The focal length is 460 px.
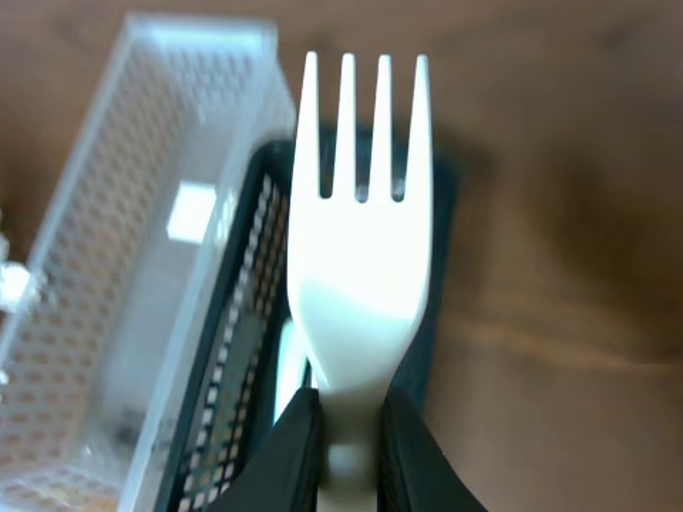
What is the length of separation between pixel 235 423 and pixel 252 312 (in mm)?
73

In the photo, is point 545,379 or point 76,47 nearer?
point 545,379

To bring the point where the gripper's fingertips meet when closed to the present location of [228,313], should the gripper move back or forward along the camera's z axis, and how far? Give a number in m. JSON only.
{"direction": "forward", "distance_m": 0.178}

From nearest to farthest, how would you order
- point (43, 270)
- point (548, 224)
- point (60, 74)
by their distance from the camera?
point (43, 270) < point (548, 224) < point (60, 74)

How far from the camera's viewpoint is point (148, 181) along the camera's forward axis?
1.199 feet

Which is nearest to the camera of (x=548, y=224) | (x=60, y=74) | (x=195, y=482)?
(x=195, y=482)

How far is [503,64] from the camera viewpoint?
35.8cm

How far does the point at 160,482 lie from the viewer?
241 millimetres

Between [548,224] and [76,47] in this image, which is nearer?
[548,224]

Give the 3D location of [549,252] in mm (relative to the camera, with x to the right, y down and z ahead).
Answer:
(144, -2, 315)

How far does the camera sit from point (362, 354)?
3.60 inches

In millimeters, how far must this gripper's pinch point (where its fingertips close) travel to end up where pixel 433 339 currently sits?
229

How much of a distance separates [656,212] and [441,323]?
16.3 cm

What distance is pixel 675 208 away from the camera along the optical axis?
1.002ft

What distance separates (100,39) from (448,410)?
0.463 metres

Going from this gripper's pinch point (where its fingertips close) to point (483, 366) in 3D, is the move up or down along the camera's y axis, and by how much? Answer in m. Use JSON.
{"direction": "down", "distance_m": 0.039}

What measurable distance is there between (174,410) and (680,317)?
31.1 centimetres

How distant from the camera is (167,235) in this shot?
0.378 m

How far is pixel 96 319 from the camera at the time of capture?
34.1 centimetres

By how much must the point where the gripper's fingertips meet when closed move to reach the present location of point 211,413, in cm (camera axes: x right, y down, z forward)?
(-7.7, 5.7, 17.5)

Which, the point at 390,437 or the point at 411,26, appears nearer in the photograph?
the point at 390,437

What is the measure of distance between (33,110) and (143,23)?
20.0 cm

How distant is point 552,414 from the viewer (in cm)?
29.0

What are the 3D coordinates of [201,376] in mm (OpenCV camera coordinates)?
(-77, 66, 255)

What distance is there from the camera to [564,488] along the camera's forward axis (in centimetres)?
27.9

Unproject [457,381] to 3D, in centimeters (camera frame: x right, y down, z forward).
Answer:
(7.7, 8.4, 30.7)

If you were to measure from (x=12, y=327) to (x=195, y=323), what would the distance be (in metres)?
0.126
